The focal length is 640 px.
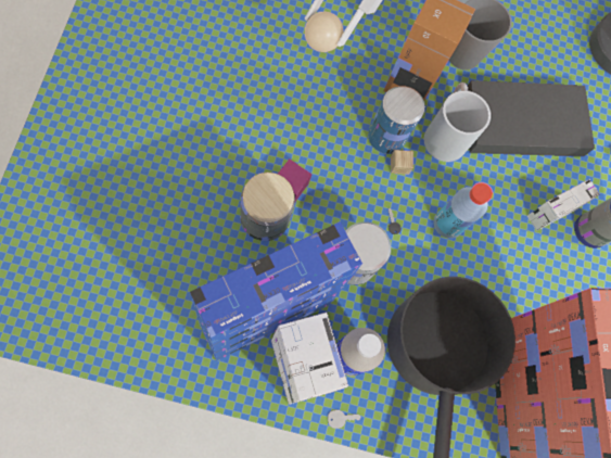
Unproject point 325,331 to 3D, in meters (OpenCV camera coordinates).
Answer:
(0.026, 0.135, 0.838)

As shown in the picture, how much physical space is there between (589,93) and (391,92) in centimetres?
43.1

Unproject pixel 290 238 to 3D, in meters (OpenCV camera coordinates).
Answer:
(-0.025, 0.015, 1.037)

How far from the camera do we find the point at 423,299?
3.371 ft

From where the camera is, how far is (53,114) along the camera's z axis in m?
1.054

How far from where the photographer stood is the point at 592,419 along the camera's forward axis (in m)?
0.732

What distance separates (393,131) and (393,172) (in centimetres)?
8.9

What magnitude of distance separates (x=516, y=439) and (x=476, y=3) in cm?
70.9

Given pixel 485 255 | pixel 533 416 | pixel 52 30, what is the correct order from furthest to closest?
pixel 52 30 → pixel 485 255 → pixel 533 416

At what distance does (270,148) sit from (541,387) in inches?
21.95

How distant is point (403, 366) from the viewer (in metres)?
0.945

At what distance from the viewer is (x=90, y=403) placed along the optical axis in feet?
5.036

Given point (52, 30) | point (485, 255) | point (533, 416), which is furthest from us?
point (52, 30)

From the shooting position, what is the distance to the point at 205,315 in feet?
2.333

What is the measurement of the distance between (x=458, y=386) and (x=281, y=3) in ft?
2.411

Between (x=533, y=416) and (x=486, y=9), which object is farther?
(x=486, y=9)

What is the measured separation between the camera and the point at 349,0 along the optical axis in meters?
1.185

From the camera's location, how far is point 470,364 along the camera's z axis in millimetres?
1005

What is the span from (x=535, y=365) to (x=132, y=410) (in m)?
1.025

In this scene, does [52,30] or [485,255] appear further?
[52,30]

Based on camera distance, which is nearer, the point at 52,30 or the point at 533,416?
the point at 533,416

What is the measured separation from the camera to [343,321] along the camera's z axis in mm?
1006

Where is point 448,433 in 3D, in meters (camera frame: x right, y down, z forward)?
(0.195, 0.279, 0.871)
